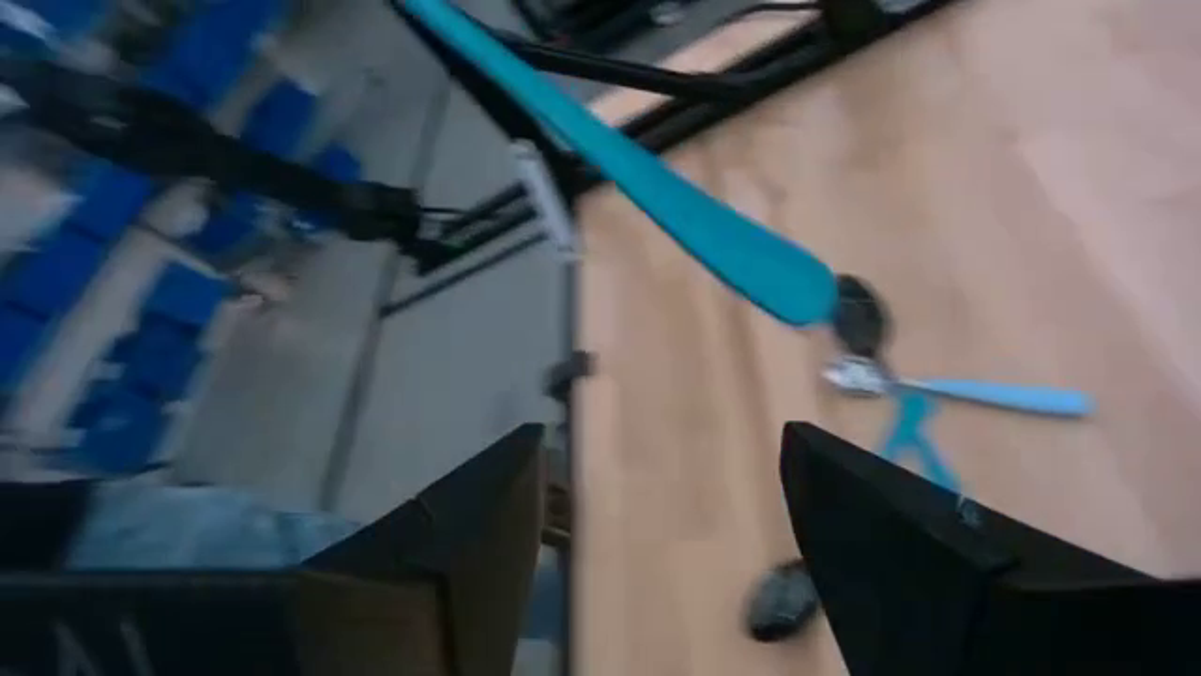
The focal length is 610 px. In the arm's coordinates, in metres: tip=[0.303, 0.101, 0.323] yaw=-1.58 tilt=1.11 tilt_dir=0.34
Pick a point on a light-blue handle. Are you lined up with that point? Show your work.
Light-blue handle: at (1036, 400)
Going straight down, the gripper lands: below the picture
Gap right in the picture ~ 0.086 m
Gap up in the picture ~ 0.146 m
Picture right, in the arm's axes = (cos(yaw), sin(yaw)) = (cos(-1.58), sin(-1.58)) = (-0.009, -1.000)
Picture up, in the arm's axes = (-sin(yaw), cos(yaw)) = (1.000, -0.009)
Move = gap right * picture right + gap up * picture up = 0.086 * (-0.009, -1.000) + 0.146 * (1.000, -0.009) = (0.145, -0.087) m
Target = tip + move = (0.303, 0.101) + (0.145, -0.087) = (0.448, 0.014) m
Length of the move = sqrt(0.145**2 + (-0.087)**2) = 0.169 m
Lined up (within 0.02 m)? 0.169 >= 0.02, so no
